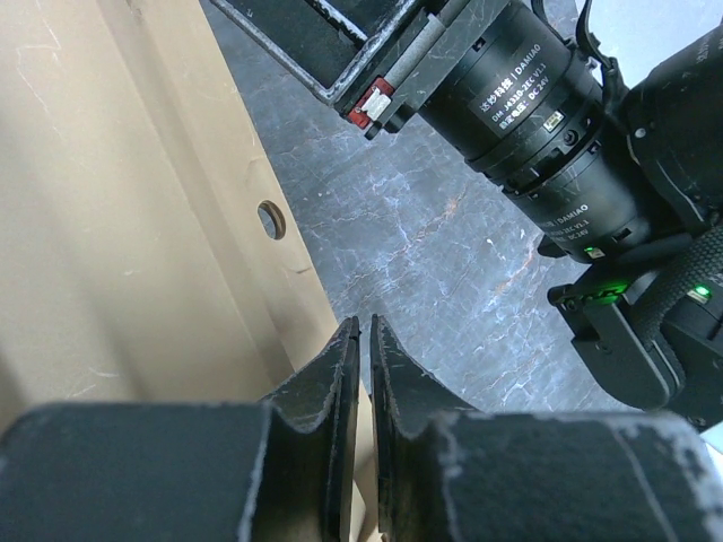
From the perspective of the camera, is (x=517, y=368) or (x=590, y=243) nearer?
(x=590, y=243)

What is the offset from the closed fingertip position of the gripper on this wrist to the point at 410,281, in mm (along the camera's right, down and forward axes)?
(40, -11, 254)

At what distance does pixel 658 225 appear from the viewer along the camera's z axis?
0.18m

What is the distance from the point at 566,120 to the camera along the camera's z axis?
0.17 m

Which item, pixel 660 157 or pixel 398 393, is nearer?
pixel 398 393

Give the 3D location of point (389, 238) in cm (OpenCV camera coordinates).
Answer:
(1.9, -3.0, 39.4)

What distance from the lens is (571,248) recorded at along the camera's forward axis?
20.3cm

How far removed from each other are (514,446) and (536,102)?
0.16 meters

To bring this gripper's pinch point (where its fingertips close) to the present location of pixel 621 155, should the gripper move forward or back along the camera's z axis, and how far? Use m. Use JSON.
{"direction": "forward", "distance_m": 0.025}

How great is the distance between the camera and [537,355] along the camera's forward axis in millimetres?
474

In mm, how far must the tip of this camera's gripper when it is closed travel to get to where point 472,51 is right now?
107

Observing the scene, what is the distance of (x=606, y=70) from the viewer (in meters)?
0.17

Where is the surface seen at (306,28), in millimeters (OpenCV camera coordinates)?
(-22, -85, 154)

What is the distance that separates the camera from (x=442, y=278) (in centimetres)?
41.9

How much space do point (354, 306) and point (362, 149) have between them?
0.14 metres

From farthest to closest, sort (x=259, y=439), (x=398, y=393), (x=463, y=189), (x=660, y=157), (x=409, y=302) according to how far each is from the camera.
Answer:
(x=463, y=189)
(x=409, y=302)
(x=660, y=157)
(x=398, y=393)
(x=259, y=439)

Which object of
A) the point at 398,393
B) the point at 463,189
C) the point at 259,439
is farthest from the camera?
the point at 463,189

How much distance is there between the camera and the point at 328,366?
3.99 inches

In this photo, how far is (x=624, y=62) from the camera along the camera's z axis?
53.2 cm

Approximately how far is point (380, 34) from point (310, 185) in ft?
0.72

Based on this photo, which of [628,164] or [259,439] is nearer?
[259,439]

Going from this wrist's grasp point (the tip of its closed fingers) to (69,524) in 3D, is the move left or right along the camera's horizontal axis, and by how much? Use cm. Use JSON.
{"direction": "left", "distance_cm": 1.7}

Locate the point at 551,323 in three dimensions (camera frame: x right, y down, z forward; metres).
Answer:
(0.202, 0.057, 0.486)

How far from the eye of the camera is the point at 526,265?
1.547 feet

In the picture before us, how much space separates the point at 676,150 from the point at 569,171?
0.115 ft

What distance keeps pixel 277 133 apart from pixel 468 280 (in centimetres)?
22.3

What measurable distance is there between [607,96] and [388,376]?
0.15 metres
